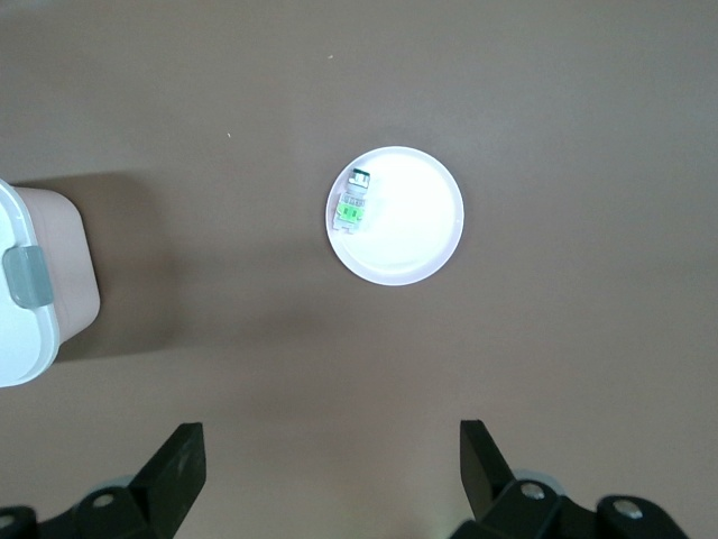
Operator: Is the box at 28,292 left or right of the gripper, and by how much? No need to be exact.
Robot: left by 337 millimetres
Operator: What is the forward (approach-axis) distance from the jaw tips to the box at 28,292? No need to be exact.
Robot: approx. 295 millimetres
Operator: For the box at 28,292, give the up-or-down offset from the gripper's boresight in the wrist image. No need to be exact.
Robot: up by 4 millimetres
